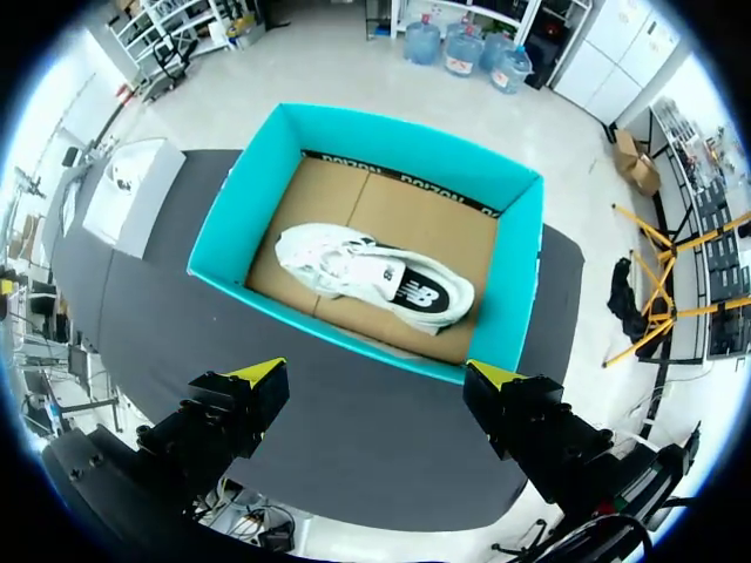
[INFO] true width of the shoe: 2.8 inches
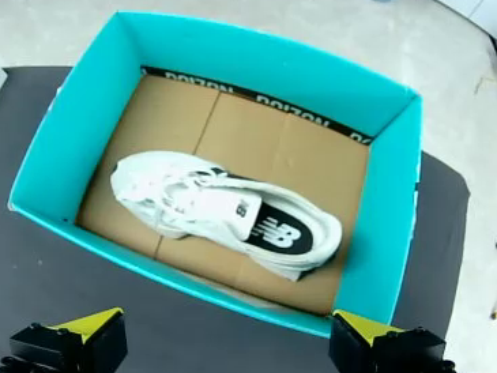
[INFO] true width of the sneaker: 2.9 inches
